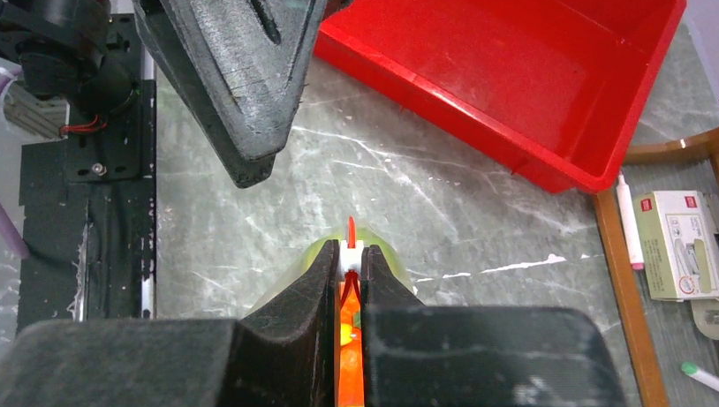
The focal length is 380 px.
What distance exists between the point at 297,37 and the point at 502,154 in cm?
34.8

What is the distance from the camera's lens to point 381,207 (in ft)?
1.369

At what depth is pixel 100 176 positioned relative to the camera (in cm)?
39.0

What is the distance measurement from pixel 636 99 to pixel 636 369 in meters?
0.279

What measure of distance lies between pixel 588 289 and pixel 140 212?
48.3 cm

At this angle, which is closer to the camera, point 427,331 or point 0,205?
point 427,331

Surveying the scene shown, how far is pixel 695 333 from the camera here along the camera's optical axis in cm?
39.8

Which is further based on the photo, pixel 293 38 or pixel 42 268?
pixel 42 268

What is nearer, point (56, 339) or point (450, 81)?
point (56, 339)

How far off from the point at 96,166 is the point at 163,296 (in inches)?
5.78

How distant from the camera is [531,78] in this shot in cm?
47.2

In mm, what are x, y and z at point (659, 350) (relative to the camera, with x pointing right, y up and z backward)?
(319, -157, -392)

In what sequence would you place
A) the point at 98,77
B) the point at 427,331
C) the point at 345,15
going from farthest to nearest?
the point at 345,15 > the point at 98,77 > the point at 427,331

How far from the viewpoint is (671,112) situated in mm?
481

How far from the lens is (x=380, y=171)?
0.428 metres

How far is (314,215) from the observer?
0.409m

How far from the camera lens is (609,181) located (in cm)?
36.0

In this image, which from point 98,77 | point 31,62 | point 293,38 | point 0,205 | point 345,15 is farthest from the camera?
point 345,15

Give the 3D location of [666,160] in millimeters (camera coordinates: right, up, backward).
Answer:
(366, 52, -442)

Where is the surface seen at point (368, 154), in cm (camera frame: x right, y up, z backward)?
(1.1, 5.6, -43.2)

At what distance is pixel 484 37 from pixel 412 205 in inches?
9.60

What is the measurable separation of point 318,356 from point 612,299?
17.96 inches

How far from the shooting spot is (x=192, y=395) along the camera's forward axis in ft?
0.101
